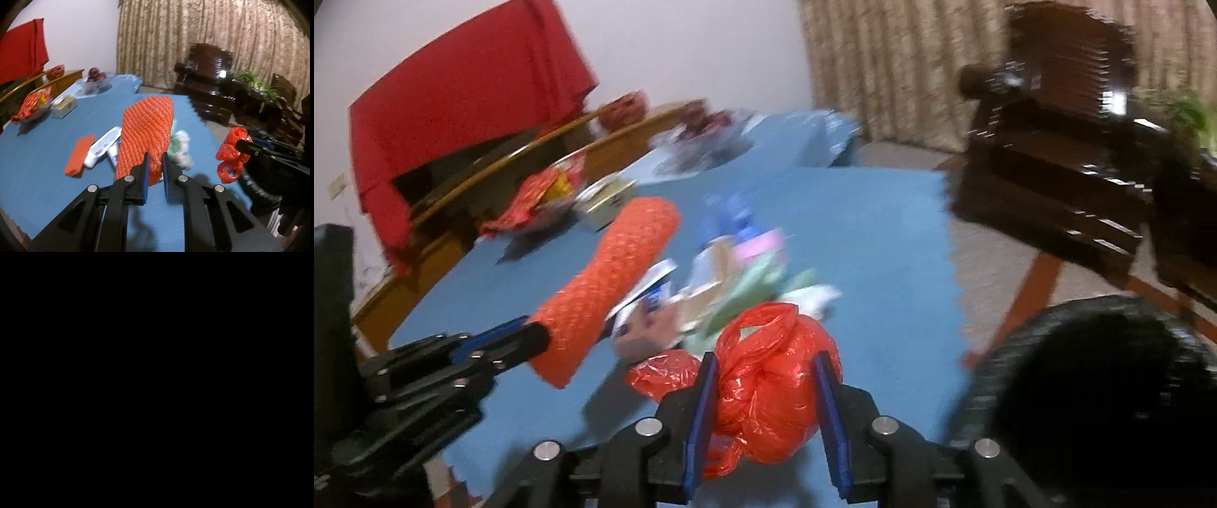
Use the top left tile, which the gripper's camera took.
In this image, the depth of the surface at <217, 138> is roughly 114.4 centimeters.
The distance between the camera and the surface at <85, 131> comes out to 35.5 centimeters.
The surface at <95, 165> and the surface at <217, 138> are 119.5 centimeters apart.
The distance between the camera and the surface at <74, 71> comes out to 107.5 centimeters.
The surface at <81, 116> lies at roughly 43.3 centimeters from the camera.
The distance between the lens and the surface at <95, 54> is 164.2 centimeters.
